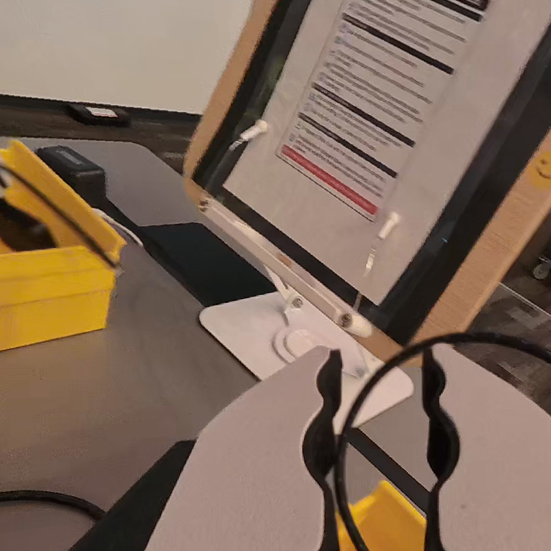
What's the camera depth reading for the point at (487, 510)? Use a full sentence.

The range from the camera to the point at (487, 510) is 6.8 centimetres.

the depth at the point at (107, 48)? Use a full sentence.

The distance from the camera to the point at (107, 48) comes out to 327.3 centimetres.

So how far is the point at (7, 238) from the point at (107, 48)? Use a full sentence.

The Euclidean distance from the point at (7, 238) to the point at (107, 48) measures 303.0 centimetres.

